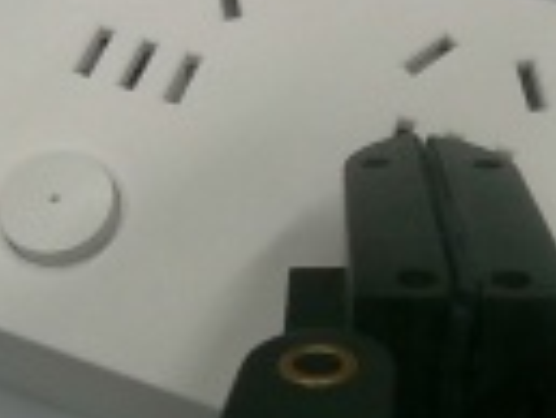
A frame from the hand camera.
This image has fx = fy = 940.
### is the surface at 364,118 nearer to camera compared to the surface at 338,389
Nope.

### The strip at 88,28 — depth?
In camera coordinates, the strip at 88,28 has a depth of 13.0 cm.

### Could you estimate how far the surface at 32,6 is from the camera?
Measured from the camera, the surface at 32,6 is 13.2 cm away.

